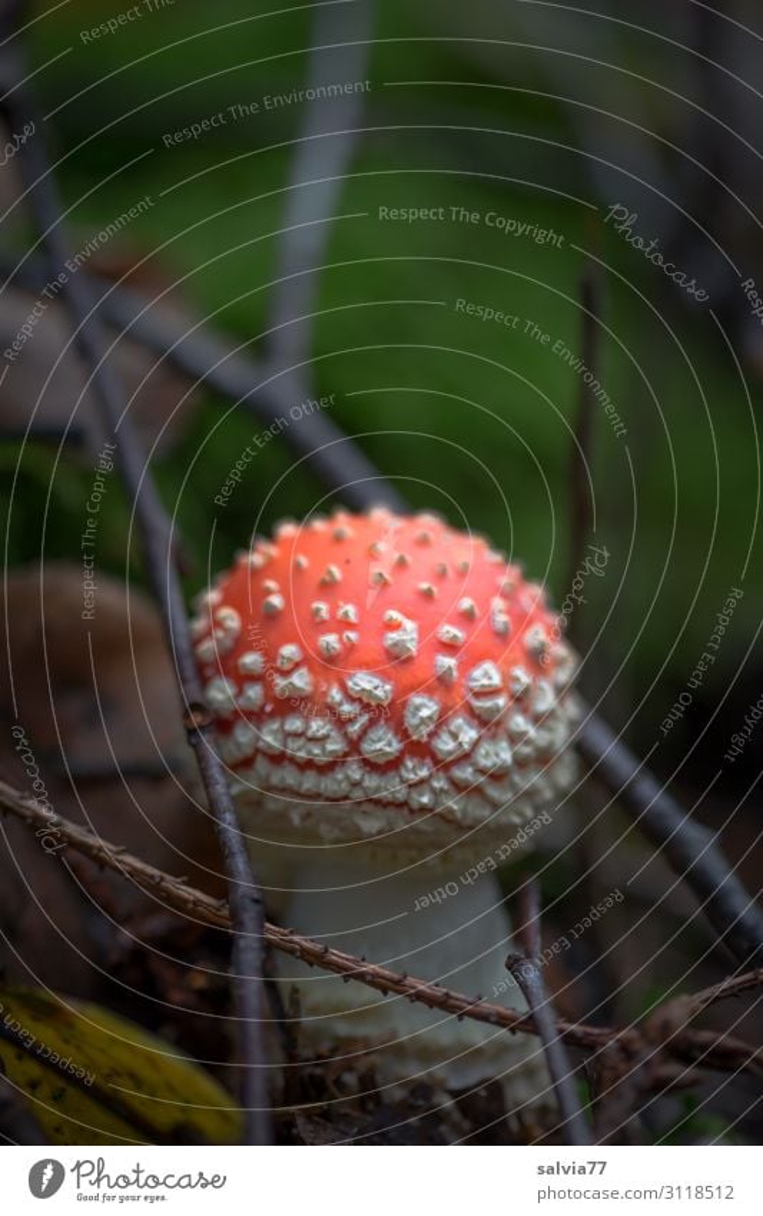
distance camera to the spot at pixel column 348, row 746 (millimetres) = 229
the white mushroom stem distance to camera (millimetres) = 252
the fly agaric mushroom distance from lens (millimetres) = 229
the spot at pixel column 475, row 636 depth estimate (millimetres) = 237
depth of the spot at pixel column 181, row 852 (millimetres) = 277
